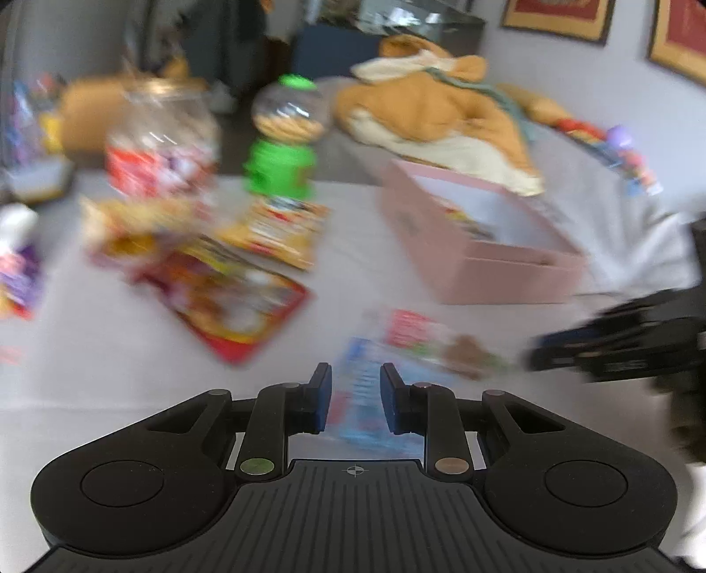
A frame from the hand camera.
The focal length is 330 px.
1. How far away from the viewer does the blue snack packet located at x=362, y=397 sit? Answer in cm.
It's about 19.6 centimeters away.
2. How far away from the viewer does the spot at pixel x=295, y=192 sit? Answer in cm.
It's about 38.5 centimeters away.
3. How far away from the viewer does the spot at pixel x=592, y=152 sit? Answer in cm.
It's about 82.4 centimeters away.
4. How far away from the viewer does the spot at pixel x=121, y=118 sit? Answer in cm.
It's about 23.1 centimeters away.
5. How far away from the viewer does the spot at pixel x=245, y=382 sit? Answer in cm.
It's about 18.5 centimeters away.
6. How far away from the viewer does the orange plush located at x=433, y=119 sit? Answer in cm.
It's about 92.4 centimeters away.
